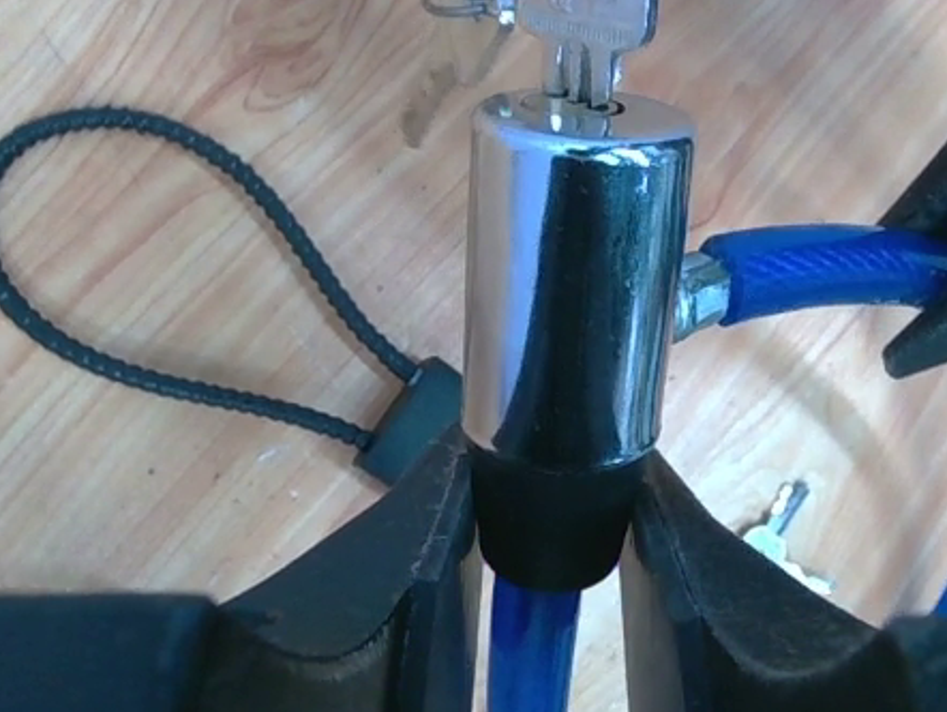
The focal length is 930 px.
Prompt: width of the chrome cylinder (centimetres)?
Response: about 2.5 cm

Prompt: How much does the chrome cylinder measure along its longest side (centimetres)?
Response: about 4.2 cm

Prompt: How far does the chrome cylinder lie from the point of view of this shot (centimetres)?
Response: about 9.9 cm

